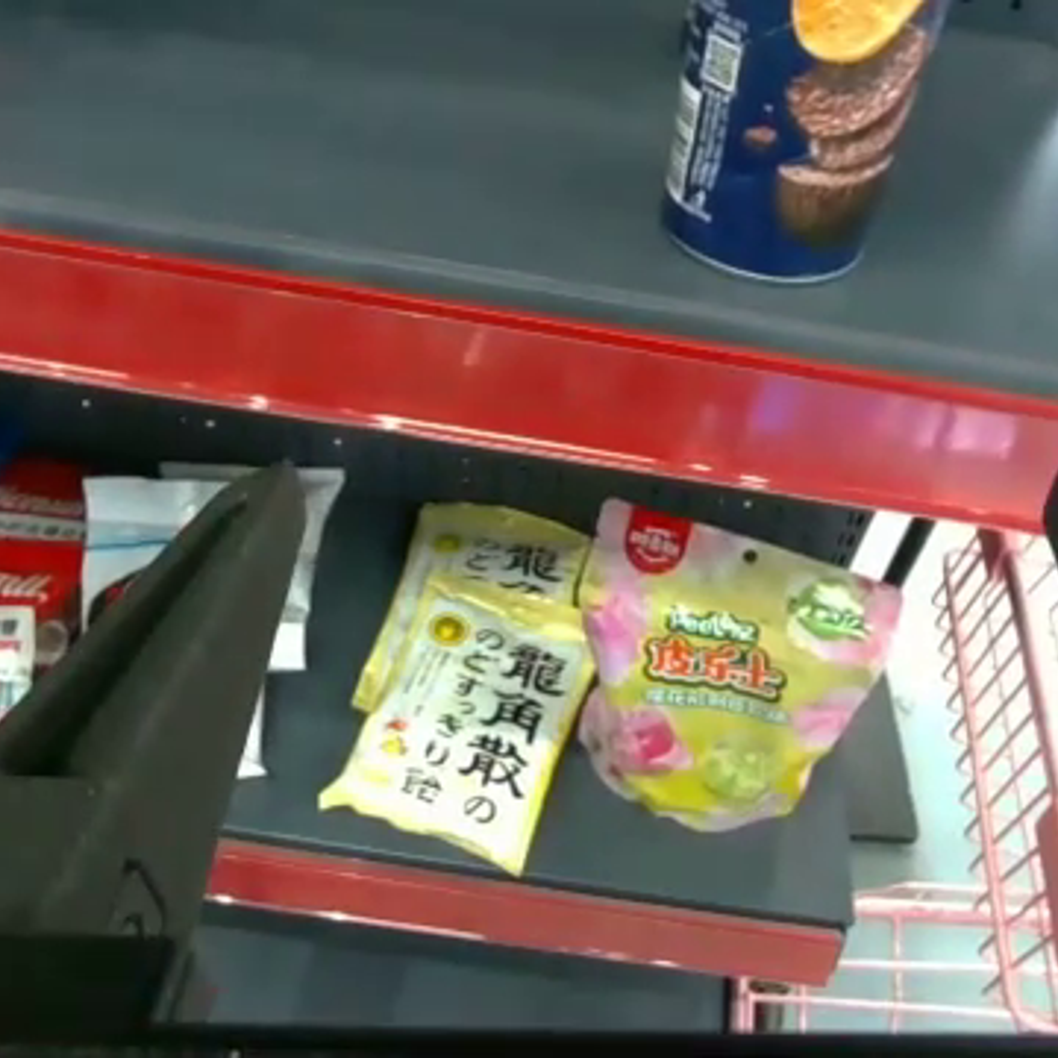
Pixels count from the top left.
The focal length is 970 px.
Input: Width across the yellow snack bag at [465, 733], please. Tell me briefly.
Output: Something like 115 mm.
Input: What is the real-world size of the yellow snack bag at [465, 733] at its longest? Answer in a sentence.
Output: It's about 175 mm long.
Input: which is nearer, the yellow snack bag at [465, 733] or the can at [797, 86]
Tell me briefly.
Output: The can, it seems.
